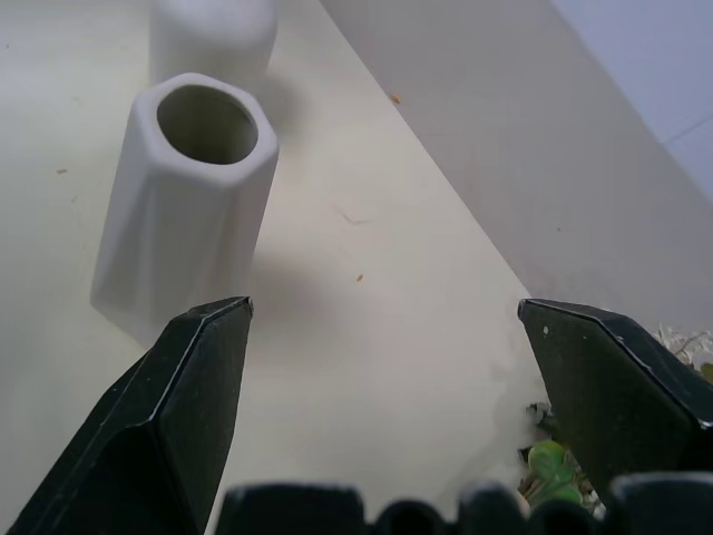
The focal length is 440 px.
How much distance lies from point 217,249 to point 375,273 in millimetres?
177

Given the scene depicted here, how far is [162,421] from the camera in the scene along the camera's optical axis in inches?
2.28

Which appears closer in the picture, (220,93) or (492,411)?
(220,93)

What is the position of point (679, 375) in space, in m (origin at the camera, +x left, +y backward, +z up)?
(-0.048, -0.064, -0.016)

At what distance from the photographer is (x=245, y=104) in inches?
5.69

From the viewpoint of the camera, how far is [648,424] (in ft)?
0.21

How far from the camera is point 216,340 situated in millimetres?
79

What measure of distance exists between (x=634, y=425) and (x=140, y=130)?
13.5 cm

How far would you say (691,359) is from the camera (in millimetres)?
329

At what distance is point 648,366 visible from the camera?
6.6 centimetres

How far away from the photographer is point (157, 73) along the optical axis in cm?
27.9

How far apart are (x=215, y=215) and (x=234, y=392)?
72 millimetres

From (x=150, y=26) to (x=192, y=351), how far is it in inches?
10.35

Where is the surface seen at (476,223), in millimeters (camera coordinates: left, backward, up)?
(-114, -402, 38)

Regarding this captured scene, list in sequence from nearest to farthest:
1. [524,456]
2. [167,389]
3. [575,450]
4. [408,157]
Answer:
[167,389] < [575,450] < [524,456] < [408,157]

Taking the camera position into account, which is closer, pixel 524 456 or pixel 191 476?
pixel 191 476

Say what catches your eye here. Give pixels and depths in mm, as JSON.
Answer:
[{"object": "taller vase", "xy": [188, 201], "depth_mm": 139}]

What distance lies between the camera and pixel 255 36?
10.10 inches
